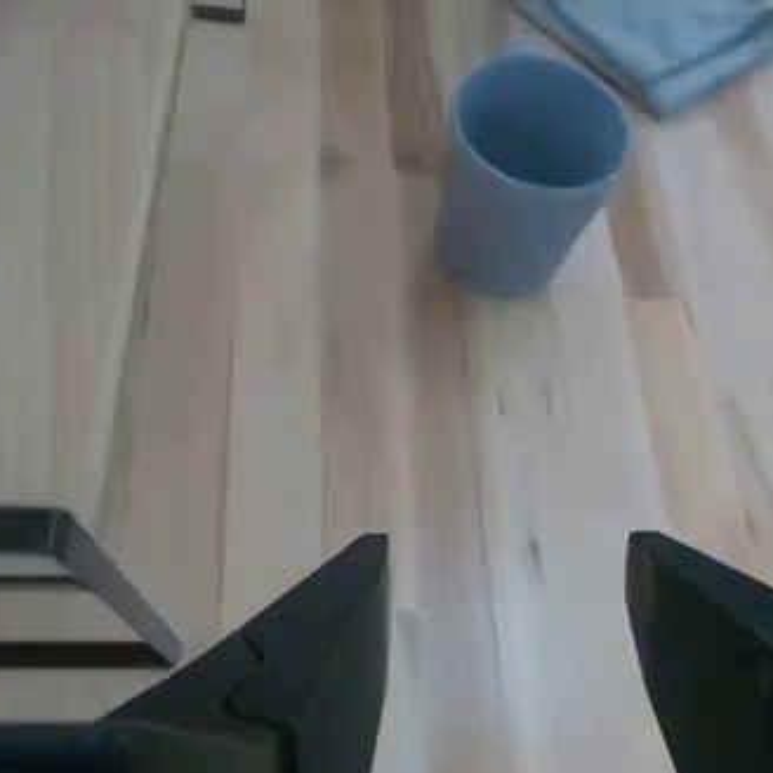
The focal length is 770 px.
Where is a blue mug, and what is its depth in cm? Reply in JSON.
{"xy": [536, 119], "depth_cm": 39.9}
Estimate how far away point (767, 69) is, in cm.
55.8
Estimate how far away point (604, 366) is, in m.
0.425
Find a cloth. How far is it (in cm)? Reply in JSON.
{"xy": [672, 48], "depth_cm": 52.5}
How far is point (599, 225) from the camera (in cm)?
46.8
